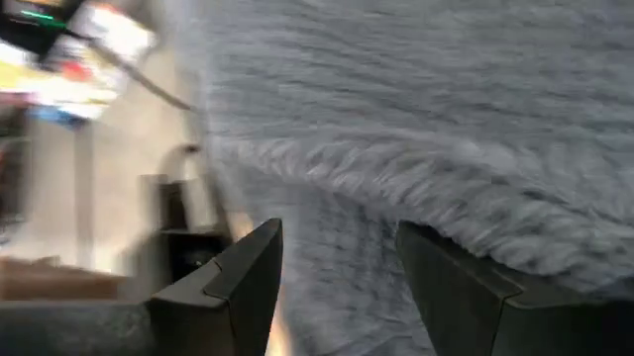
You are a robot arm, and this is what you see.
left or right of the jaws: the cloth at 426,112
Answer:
Right.
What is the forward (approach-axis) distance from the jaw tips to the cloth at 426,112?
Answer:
23mm.
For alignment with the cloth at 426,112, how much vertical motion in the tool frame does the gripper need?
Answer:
Up 38mm.
